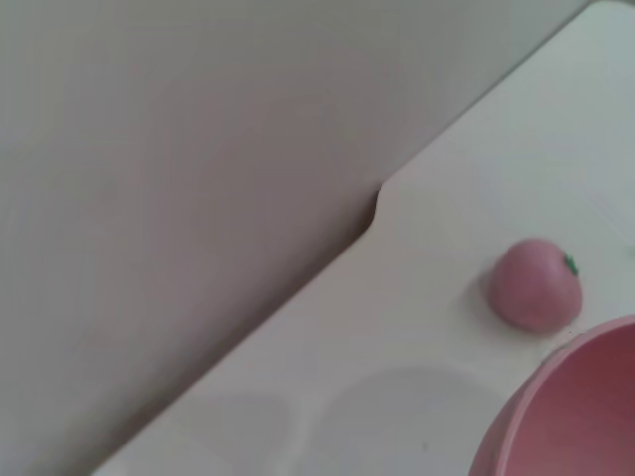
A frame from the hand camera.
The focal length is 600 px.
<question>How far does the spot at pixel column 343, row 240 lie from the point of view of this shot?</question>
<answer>approx. 20.0 inches</answer>
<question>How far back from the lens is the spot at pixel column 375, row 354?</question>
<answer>approx. 16.4 inches</answer>
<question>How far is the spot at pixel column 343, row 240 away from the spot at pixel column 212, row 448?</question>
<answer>approx. 8.0 inches</answer>
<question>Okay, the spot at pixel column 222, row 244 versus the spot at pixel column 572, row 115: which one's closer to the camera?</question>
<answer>the spot at pixel column 222, row 244</answer>
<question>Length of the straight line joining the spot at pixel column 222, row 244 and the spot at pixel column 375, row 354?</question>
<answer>approx. 5.1 inches</answer>
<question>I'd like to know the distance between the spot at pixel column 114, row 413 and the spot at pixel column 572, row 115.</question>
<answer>approx. 18.4 inches</answer>
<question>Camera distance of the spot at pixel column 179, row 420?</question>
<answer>approx. 15.3 inches</answer>
